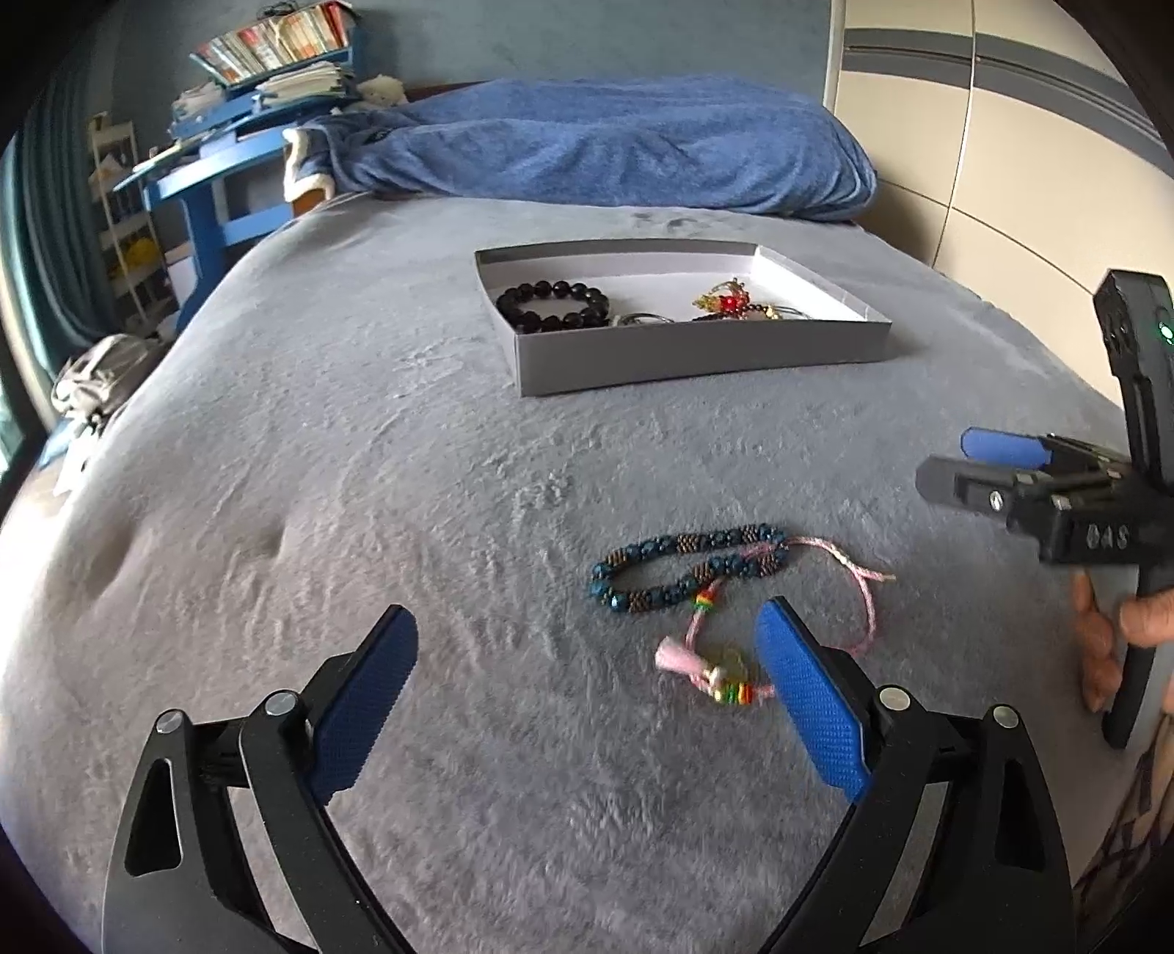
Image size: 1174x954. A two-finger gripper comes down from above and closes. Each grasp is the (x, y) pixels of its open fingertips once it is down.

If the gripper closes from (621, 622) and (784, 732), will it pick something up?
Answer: Yes

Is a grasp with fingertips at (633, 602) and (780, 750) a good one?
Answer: Yes

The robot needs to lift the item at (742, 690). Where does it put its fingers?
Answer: [[632, 630], [779, 717]]

